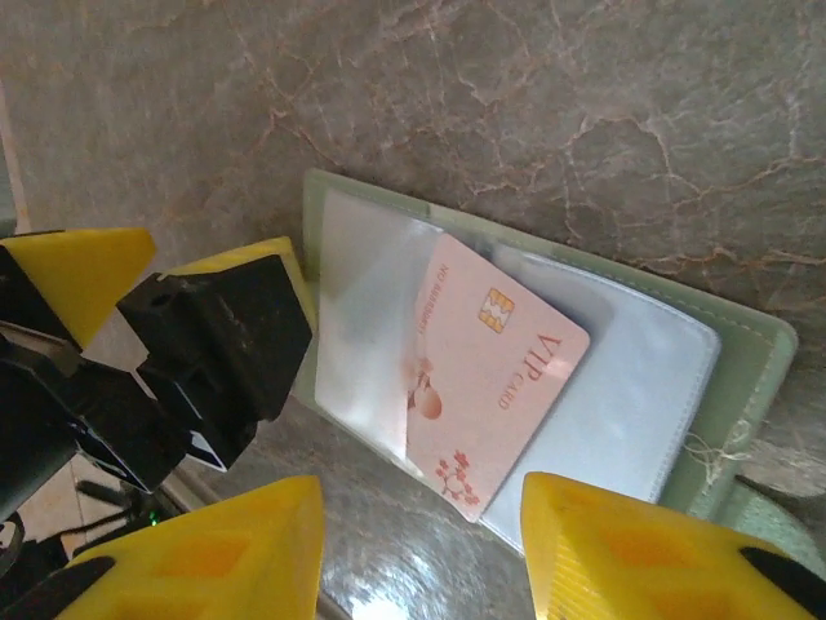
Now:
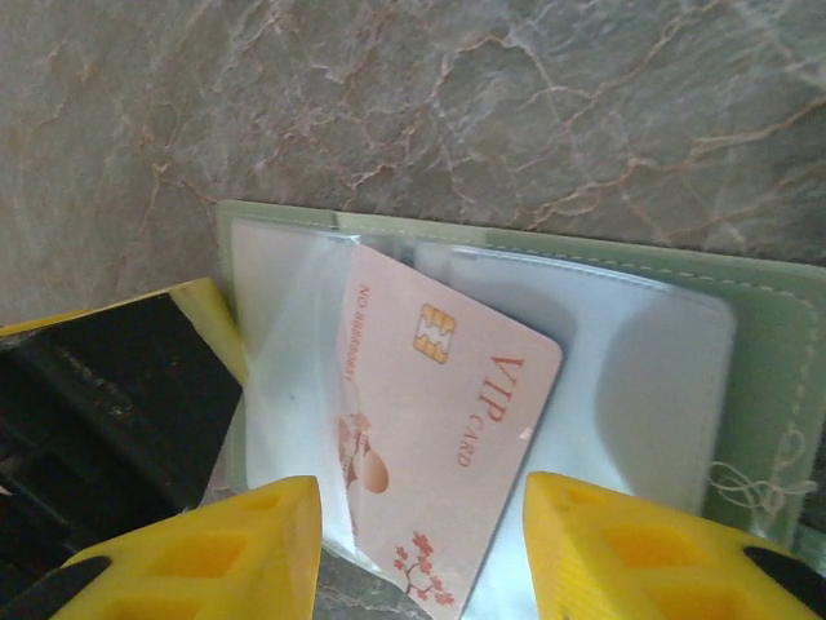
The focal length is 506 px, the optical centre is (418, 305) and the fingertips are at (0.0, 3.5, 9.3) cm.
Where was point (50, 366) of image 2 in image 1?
[210, 307]
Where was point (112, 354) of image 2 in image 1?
[245, 302]
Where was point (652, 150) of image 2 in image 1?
[735, 246]
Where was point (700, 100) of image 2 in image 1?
[782, 223]
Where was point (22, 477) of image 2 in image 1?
[182, 383]
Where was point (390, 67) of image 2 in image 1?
[534, 108]
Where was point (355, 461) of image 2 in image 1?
[416, 393]
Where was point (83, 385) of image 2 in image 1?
[227, 324]
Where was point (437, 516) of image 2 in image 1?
[476, 441]
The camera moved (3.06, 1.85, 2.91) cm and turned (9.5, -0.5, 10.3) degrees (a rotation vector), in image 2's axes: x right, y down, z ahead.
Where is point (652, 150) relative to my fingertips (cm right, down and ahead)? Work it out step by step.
In image 1: (735, 246)
Lens distortion: small
With the camera's turn undone = (735, 246) rotated by (-9.5, 0.5, -10.3) degrees = (728, 274)
Shift in y = 274 − 150 = 124 px
Pixels from centre = 274 − 305 = -31 px
Depth = (focal length × move down − pixels from centre × move ahead) / shift = (506 × 1.85 − (-31) × 2.91) / 124 = (936.1 − (-90.21)) / 124 = 1026.31 / 124 = 8.3 cm
Right of the camera = (x − centre x) × depth / focal length = (652 − 418) × 8.3 / 506 = 3.8 cm
Down from the camera = (y − centre y) × depth / focal length = (150 − 305) × 8.3 / 506 = -2.5 cm
Offset = (right, down, depth) − fingertips = (3.8, -2.5, 8.3) − (0.0, 3.5, 9.3) = (3.8, -6.0, -1.0) cm
Would closing now pinch that exact spot? no
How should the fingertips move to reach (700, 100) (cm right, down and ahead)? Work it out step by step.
In image 1: (782, 223)
Lens distortion: small
With the camera's turn undone = (782, 223) rotated by (-9.5, 0.5, -10.3) degrees = (767, 244)
Shift in y = 244 − 100 = 144 px
Pixels from centre = 244 − 305 = -61 px
Depth = (focal length × move down − pixels from centre × move ahead) / shift = (506 × 1.85 − (-61) × 2.91) / 144 = (936.1 − (-177.51)) / 144 = 1113.61 / 144 = 7.7 cm
Right of the camera = (x − centre x) × depth / focal length = (700 − 418) × 7.7 / 506 = 4.3 cm
Down from the camera = (y − centre y) × depth / focal length = (100 − 305) × 7.7 / 506 = -3.1 cm
Offset = (right, down, depth) − fingertips = (4.3, -3.1, 7.7) − (0.0, 3.5, 9.3) = (4.3, -6.6, -1.6) cm
Would closing now pinch that exact spot? no
